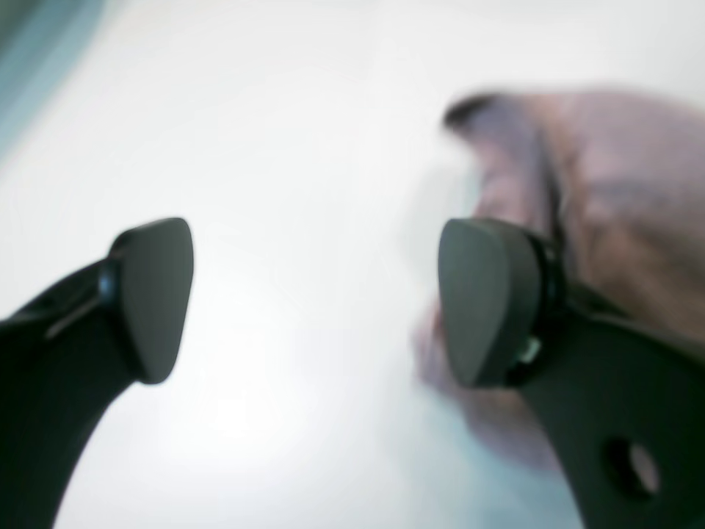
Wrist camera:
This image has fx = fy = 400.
Query: So how far away from us is the point at [181, 403] in this picture in centimeters? Digits only.
Result: 25.1
Query: Is the point at [521, 46] less than 63 cm away from where the picture was taken? True or false?
Result: true
Query: Depth order question: does the point at [298, 484] come after the point at [85, 332] going away from the camera? True or false?
Result: true
Query: I want to know how far the point at [121, 68] is from the camera. Report lengths in centimeters. Digits only.
Result: 34.8
Query: Along the viewing direction, how far away is the point at [201, 65] in centimeters? Digits only.
Result: 32.5
Query: Based on this photo, what's the distance between the point at [201, 65] and the point at [168, 50] in centimeters? Digits only.
Result: 4.4
Query: What's the camera depth reading for the point at [168, 50] in centimeters? Digits only.
Result: 33.9
